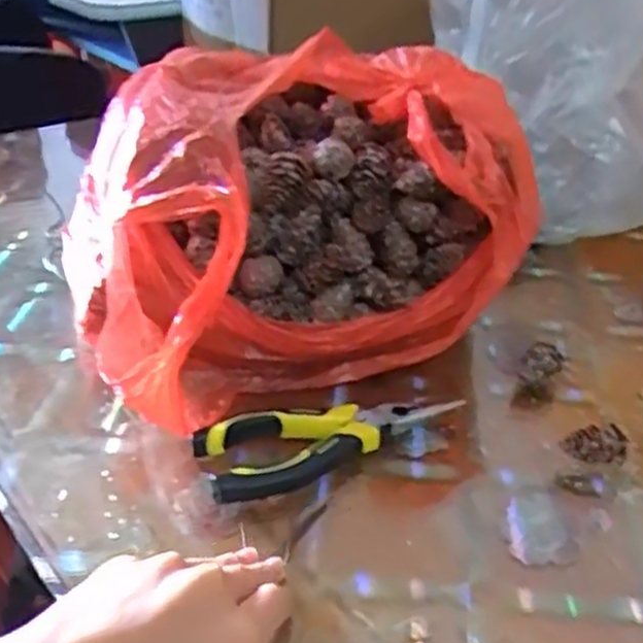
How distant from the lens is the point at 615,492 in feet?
1.41

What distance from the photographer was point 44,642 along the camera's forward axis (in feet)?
0.83

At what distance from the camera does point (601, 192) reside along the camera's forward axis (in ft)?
2.05

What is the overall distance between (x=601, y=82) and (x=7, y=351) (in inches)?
18.85

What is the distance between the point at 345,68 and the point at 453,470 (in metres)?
0.29

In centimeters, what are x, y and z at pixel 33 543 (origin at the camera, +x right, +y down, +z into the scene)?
(-14.3, 11.1, 39.0)

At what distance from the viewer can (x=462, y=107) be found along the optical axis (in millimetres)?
495

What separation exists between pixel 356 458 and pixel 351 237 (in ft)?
0.42

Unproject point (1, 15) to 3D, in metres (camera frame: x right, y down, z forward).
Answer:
(-0.539, -0.515, 1.334)

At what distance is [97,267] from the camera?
0.49 meters

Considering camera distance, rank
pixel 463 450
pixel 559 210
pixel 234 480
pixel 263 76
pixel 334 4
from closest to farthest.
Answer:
pixel 234 480 → pixel 463 450 → pixel 263 76 → pixel 559 210 → pixel 334 4

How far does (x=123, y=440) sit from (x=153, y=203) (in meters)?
0.13

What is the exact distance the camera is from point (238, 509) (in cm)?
40.1

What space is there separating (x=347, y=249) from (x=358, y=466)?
0.12m

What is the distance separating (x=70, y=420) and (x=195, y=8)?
26.52 inches

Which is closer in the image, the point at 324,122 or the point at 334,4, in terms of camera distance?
the point at 324,122

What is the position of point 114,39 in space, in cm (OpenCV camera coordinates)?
(-32.2, -43.8, 123.7)

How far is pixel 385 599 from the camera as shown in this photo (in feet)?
1.18

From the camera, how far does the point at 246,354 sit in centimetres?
48.5

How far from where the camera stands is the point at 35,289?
0.57m

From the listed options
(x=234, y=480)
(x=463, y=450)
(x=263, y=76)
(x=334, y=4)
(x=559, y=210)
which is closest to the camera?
(x=234, y=480)

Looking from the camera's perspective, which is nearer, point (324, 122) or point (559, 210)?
point (324, 122)
